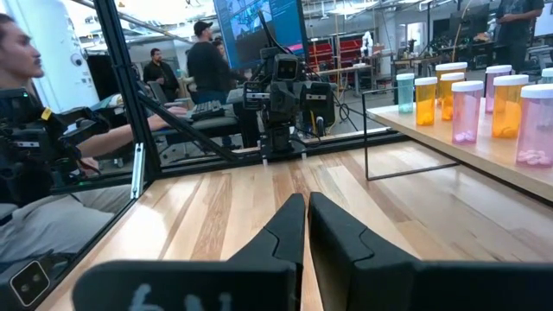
The spot at pixel x=349, y=268 is at a depth of 6.1 centimetres.
The spot at pixel x=162, y=38 is at a depth of 387.4 centimetres.
The spot at pixel x=477, y=202 is at a depth of 44.5 centimetres.
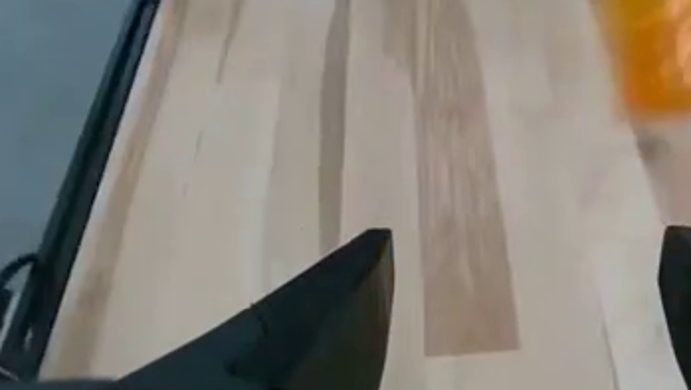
The spot at pixel x=466, y=88 is at a depth of 41.1 centimetres.
The spot at pixel x=442, y=113 is at a depth of 40.1 centimetres.
The spot at pixel x=244, y=46 is at a depth of 46.2 centimetres.
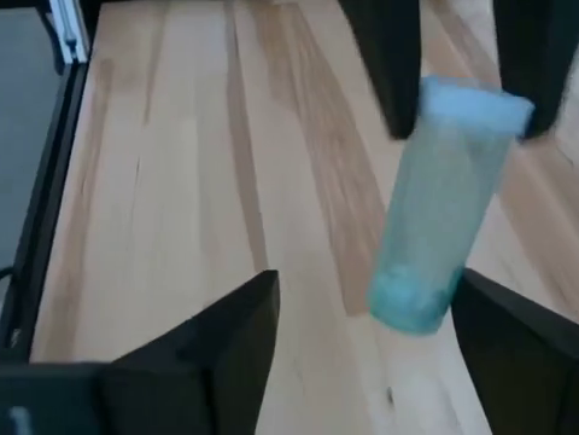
The spot at pixel x=551, y=57 is at a depth of 7.6 centimetres.
The spot at pixel x=118, y=92 is at a depth of 36.9 centimetres.
The spot at pixel x=528, y=82 is at a depth of 7.9 centimetres.
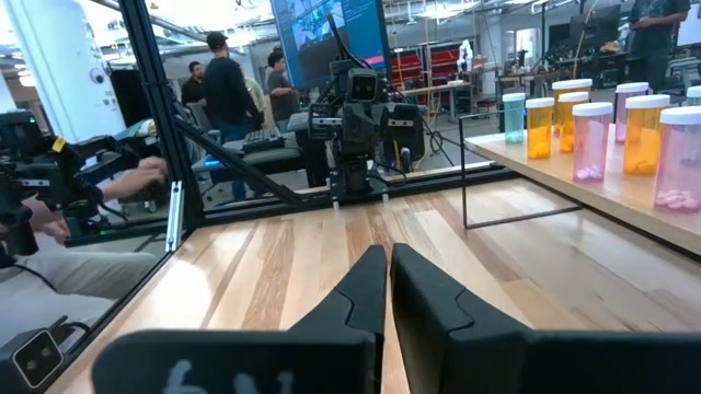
The spot at pixel x=418, y=138 is at a depth of 61.6 centimetres.
The spot at pixel x=137, y=38 is at a depth of 63.8 centimetres.
The spot at pixel x=335, y=252 is at a depth of 53.8 centimetres.
